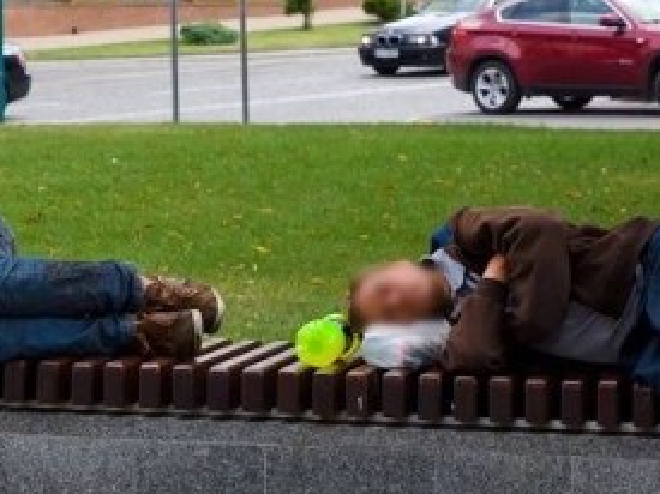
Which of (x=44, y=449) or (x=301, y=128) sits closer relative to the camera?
(x=44, y=449)

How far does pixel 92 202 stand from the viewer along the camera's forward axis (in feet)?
50.7

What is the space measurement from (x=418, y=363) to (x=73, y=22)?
172 ft

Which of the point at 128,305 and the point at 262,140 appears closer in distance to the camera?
the point at 128,305

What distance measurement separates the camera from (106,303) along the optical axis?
26.7 ft

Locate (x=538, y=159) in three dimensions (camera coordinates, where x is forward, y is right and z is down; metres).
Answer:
(18.56, 1.31, -0.55)

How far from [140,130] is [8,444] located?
14700 millimetres

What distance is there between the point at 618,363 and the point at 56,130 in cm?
1519

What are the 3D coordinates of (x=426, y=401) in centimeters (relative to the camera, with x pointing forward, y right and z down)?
(785, 25, 41)

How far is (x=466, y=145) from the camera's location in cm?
2023

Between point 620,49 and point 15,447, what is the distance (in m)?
31.1

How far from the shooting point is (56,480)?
26.6ft

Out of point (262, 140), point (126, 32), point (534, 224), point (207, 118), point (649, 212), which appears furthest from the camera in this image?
point (126, 32)

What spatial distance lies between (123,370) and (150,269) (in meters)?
4.94

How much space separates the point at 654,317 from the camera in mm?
7658

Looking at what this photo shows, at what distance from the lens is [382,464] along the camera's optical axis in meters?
7.89

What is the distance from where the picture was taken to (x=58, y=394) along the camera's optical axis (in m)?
8.09

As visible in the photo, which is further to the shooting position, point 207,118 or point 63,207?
point 207,118

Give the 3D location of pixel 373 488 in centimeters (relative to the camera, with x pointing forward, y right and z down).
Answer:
(790, 12, 64)

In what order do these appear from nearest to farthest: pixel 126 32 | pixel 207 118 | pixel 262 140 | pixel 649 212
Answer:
pixel 649 212 → pixel 262 140 → pixel 207 118 → pixel 126 32

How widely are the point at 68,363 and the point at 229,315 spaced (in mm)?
3084

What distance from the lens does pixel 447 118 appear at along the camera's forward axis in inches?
1515

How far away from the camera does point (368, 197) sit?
15.6 m
